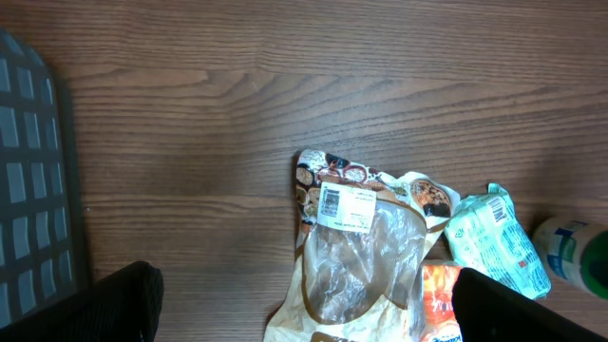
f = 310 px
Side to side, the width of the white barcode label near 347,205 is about 4.8 cm.
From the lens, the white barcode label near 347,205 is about 27.0 cm away.
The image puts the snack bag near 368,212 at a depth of 27.0 cm.
